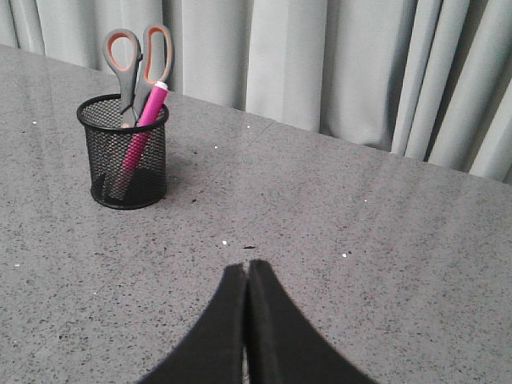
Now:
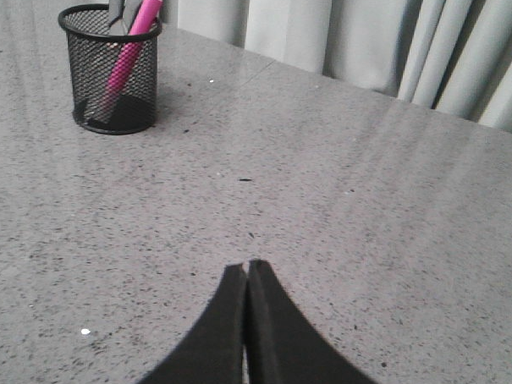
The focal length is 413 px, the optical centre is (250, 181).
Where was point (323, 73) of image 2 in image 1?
[320, 130]
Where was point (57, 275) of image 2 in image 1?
[84, 354]
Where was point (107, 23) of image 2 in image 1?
[120, 110]
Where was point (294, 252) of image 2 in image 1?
hidden
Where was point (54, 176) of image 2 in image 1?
[77, 255]
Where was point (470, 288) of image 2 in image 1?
[462, 348]
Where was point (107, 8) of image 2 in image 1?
[119, 97]
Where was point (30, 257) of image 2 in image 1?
[60, 338]
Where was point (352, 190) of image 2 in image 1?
[349, 252]
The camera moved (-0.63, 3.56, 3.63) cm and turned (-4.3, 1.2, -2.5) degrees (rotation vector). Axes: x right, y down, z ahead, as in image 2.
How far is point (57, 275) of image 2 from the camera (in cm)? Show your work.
In image 1: (84, 354)
Lens distortion: small
Without the rotation = (84, 354) rotated by (4.3, -1.2, 2.5) degrees = (72, 313)
Disparity in y = 313 - 275 = 38 px
Pixels from centre = 313 - 181 = 132 px
Depth = (focal length * move down - pixels from centre * move ahead) / disparity = (413 * 3.56 - 132 * 3.63) / 38 = (1470.28 - 479.16) / 38 = 991.12 / 38 = 26.1 cm
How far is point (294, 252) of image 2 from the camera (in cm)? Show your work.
In image 1: hidden, so can't triangulate
Estimated depth ~ 31.6 cm
